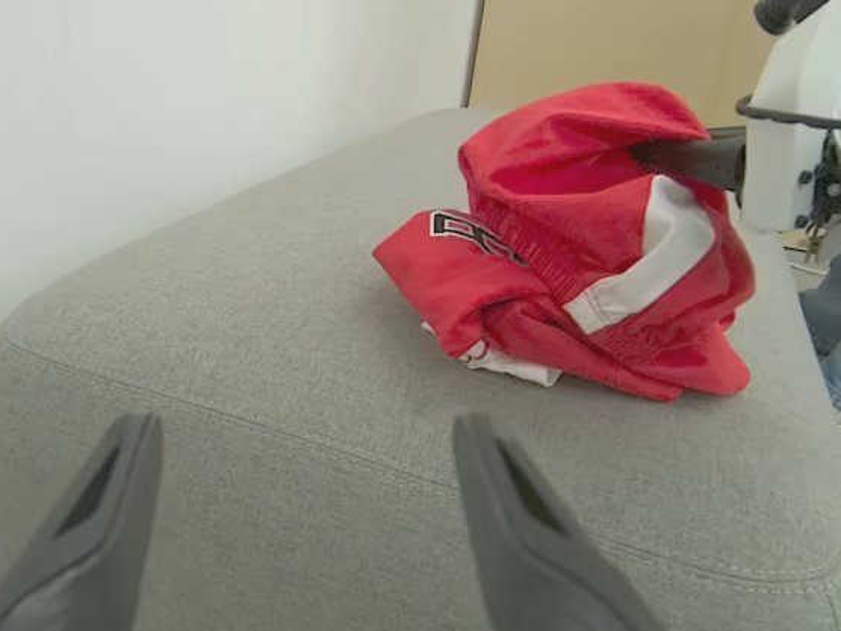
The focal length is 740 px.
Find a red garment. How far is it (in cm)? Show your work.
Pixel: (581, 280)
Opposite edges: (384, 241), (740, 241)
Apparent span = 740 - 384 = 356 px
Real span: about 19.2 cm
Distance from the camera = focal length * real span / apparent span = 740 * 19.2 / 356 = 39.9 cm
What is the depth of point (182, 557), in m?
0.446
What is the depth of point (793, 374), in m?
0.481
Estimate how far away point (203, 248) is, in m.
0.572
